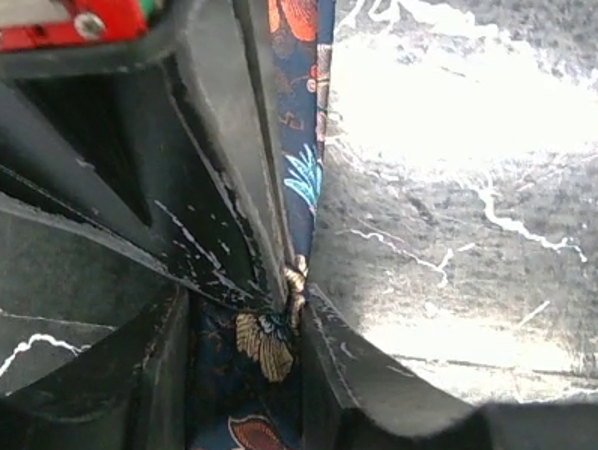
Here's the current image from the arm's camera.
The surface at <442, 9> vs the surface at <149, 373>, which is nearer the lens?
the surface at <149, 373>
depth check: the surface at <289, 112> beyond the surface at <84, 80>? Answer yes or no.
yes
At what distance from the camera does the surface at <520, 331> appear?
157 mm
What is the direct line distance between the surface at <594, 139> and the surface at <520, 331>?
52 mm
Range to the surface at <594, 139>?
150 mm
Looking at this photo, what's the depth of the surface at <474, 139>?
149 mm
